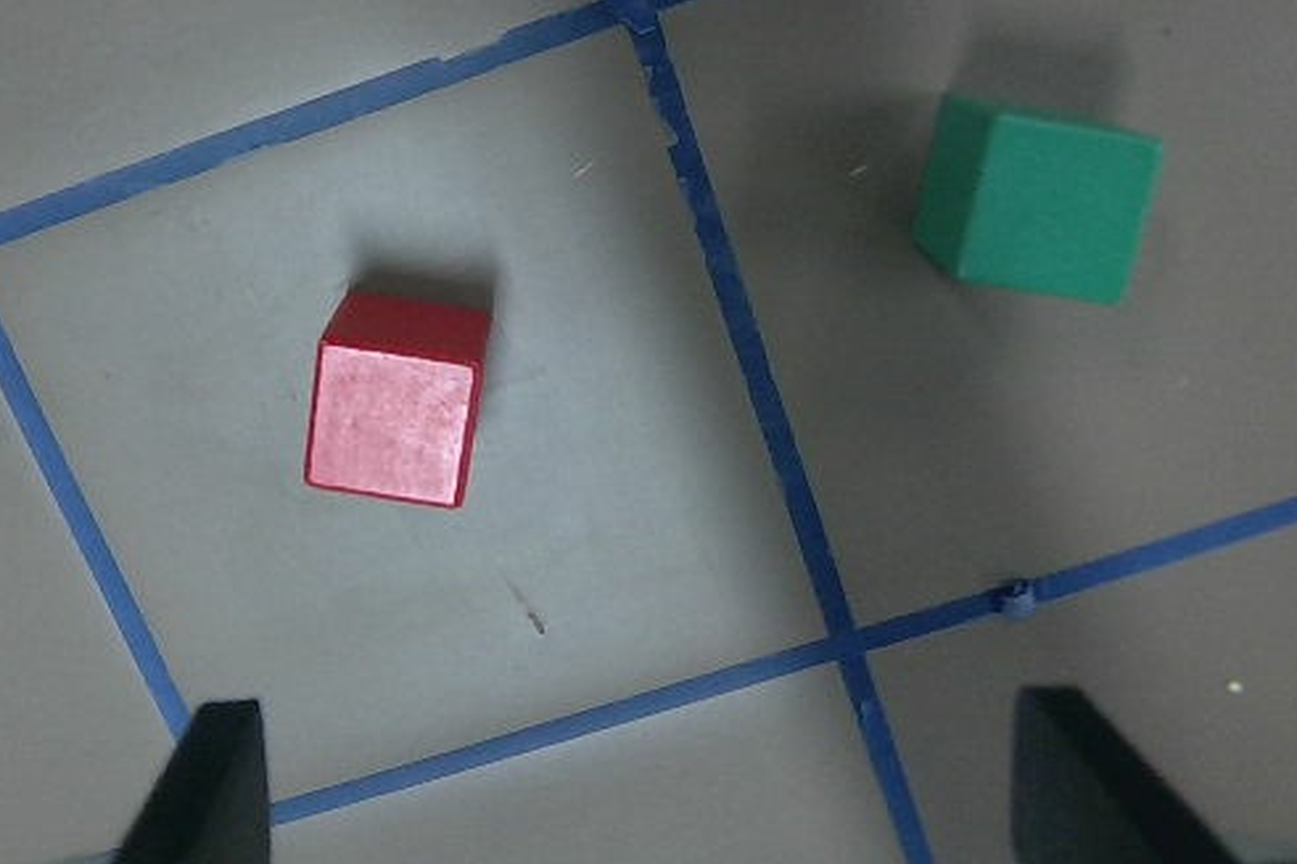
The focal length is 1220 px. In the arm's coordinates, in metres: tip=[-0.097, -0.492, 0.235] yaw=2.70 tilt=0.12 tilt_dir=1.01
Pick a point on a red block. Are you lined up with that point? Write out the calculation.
Red block: pixel (397, 395)
Spot straight below the gripper: (588, 277)
Error right in the image ≈ -0.057 m
Error up in the image ≈ -0.022 m
Image right, in the arm's axes = (cos(yaw), sin(yaw)) = (cos(2.70), sin(2.70)) = (-0.904, 0.427)
Image up, in the arm's axes = (-sin(yaw), cos(yaw)) = (-0.427, -0.904)
Move = error right × image right + error up × image up = -0.057 × (-0.904, 0.427) + (-0.022) × (-0.427, -0.904) = (0.061, -0.004) m
New position = tip + move = (-0.097, -0.492) + (0.061, -0.004) = (-0.036, -0.496) m
Distance to move = √(0.061² + (-0.004)²) = 0.061 m
Lined up (within 0.02 m)? 0.061 ≥ 0.02, so no
